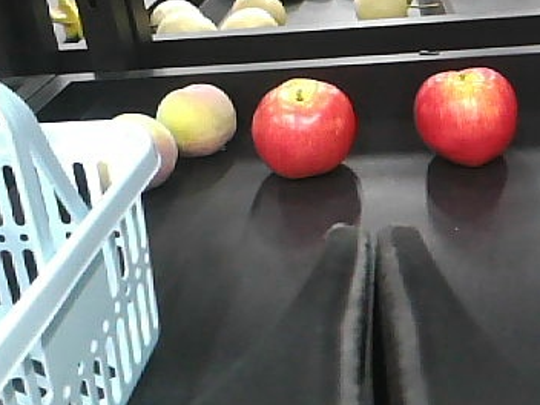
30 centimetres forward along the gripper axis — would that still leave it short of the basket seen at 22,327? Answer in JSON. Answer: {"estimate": false}
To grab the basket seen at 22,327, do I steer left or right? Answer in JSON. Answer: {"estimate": "left"}
